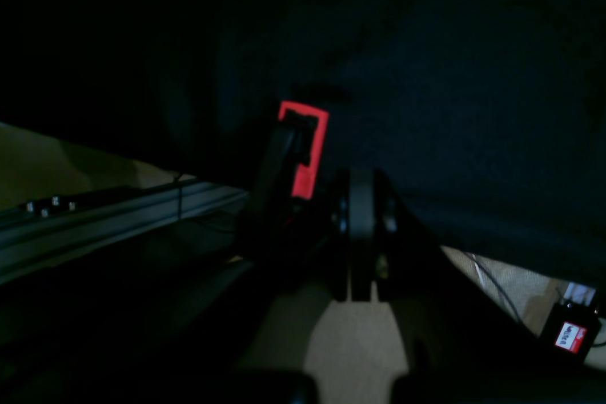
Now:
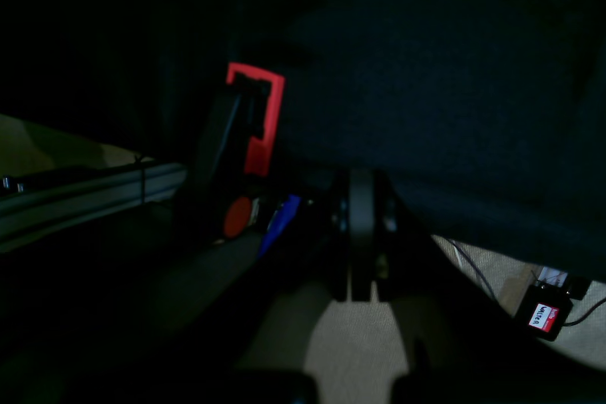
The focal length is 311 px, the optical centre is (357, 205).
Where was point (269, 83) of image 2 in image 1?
[316, 118]
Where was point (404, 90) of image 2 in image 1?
[435, 123]
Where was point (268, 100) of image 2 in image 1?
[315, 133]
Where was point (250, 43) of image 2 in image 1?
[299, 84]
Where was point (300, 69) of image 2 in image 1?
[343, 106]
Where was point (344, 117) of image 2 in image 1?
[380, 147]
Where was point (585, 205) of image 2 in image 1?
[603, 225]
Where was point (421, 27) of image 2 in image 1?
[450, 70]
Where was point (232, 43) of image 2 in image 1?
[284, 84]
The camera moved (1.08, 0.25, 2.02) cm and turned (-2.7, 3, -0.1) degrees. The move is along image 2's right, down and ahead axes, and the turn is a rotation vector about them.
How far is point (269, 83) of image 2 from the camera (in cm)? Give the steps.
Same point in image 1: (316, 118)
Lens distortion: small
Without the rotation = (316, 118) rotated by (2.7, -3, 0.1) degrees = (299, 101)
Disparity in x = 299 - 269 = 30 px
Pixels from centre = 299 - 357 = -58 px
Depth = (focal length * move right - pixels from centre * move ahead) / disparity = (311 * 1.08 - (-58) * 2.02) / 30 = (335.88 - (-117.16)) / 30 = 453.04 / 30 = 15.1 cm
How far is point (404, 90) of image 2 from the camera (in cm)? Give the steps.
Same point in image 1: (435, 123)
Lens distortion: small
Without the rotation = (435, 123) rotated by (2.7, -3, 0.1) degrees = (419, 108)
Disparity in y = 108 - 90 = 18 px
Pixels from centre = 108 - 205 = -97 px
Depth = (focal length * move down - pixels from centre * move ahead) / disparity = (311 * 0.25 - (-97) * 2.02) / 18 = (77.75 - (-195.94)) / 18 = 273.69 / 18 = 15.2 cm
